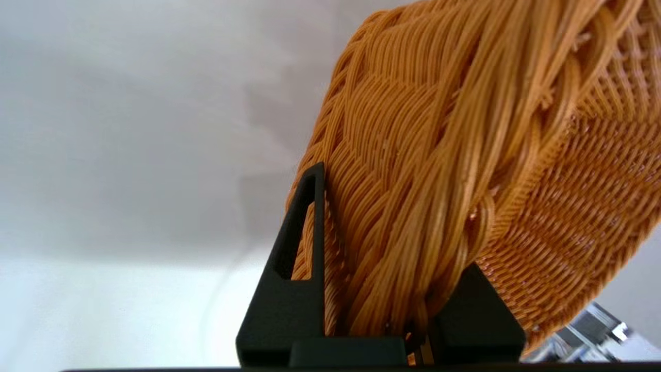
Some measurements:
est. distance the spot at 15,169 to the spot at 31,272 (cm): 6.6
the spot at 27,168 depth estimate (cm): 15.7
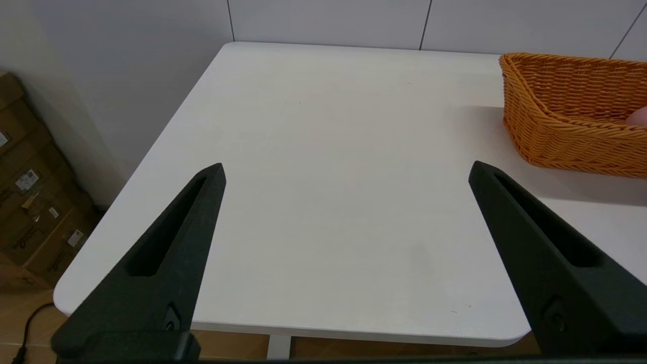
est. distance the spot at 436,41 to the spot at 149,78 (cm): 64.5
the spot at 436,41 depth estimate (cm): 68.7
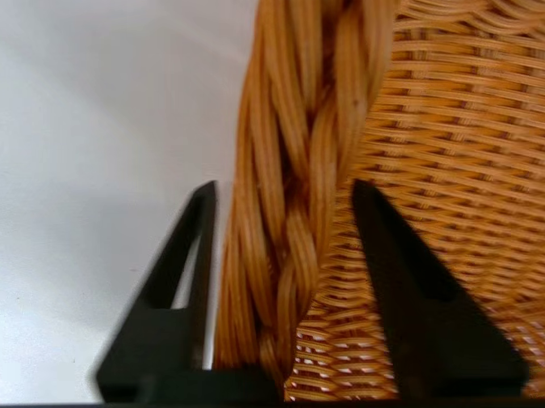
est. distance the spot at 74,265 to the spot at 92,39 (cm): 8.8
the spot at 45,60 depth estimate (cm): 11.1
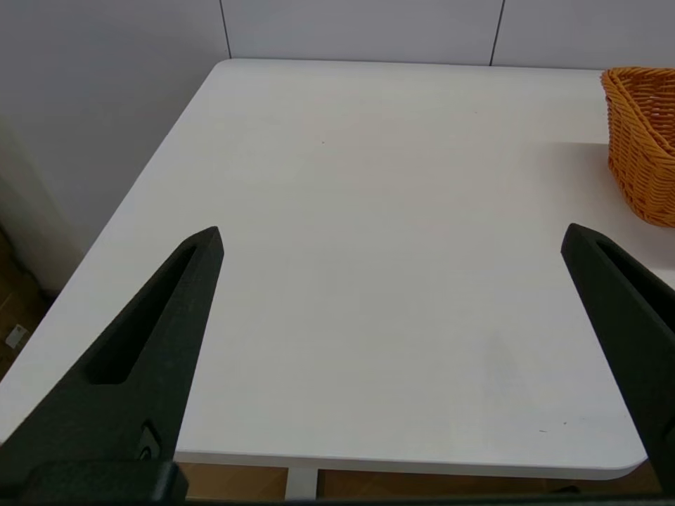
est. distance the spot at 132,264 to the spot at 43,187 (cm): 65.0
the spot at 413,180 depth estimate (cm): 47.5
